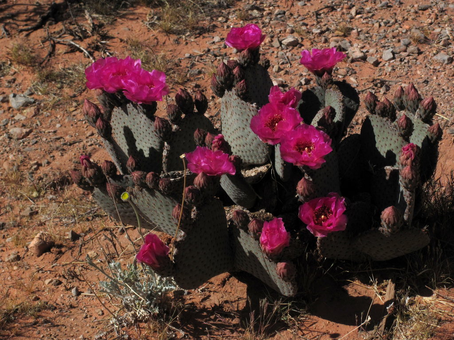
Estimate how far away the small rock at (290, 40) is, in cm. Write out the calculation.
Edge pixels: (281, 41), (298, 40)
Physical size ≈ 18.1 cm
Size in pixels = √((298 − 281)² + (41 − 40)²) = 17 px
Focal length ≈ 490 px
Depth = focal length × physical size / size in pixels = 490 × 18.1 / 17 = 521.7 cm
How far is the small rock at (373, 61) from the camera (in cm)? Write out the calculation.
Edge pixels: (367, 57), (379, 64)
Physical size ≈ 13.3 cm
Size in pixels = √((379 − 367)² + (64 − 57)²) = 14 px
Depth = focal length × physical size / size in pixels = 490 × 13.3 / 14 = 465.5 cm
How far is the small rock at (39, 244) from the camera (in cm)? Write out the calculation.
Edge pixels: (48, 234), (32, 255)
Physical size ≈ 18.8 cm
Size in pixels = √((48 − 32)² + (255 − 234)²) = 26 px
Depth = focal length × physical size / size in pixels = 490 × 18.8 / 26 = 354.3 cm
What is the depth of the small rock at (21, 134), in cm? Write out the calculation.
Edge pixels: (9, 130), (31, 132)
Physical size ≈ 21.0 cm
Size in pixels = √((31 − 9)² + (132 − 130)²) = 22 px
Depth = focal length × physical size / size in pixels = 490 × 21.0 / 22 = 467.7 cm
